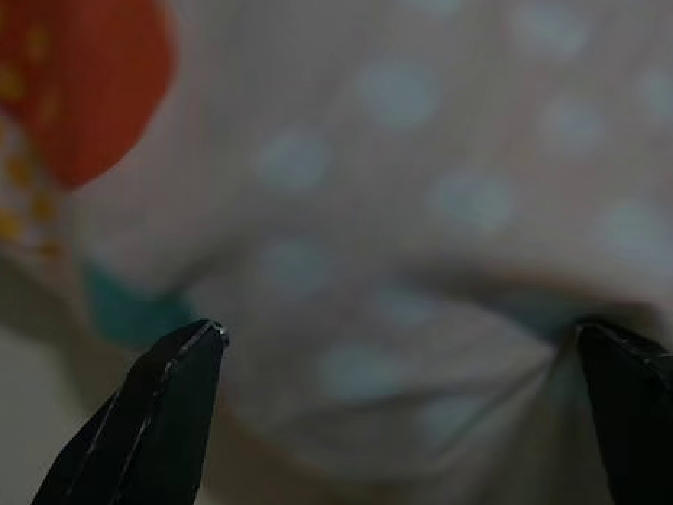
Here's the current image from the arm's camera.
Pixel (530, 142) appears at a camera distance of ten centimetres.
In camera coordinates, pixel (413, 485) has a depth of twelve centimetres.
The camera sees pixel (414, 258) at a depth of ten centimetres.
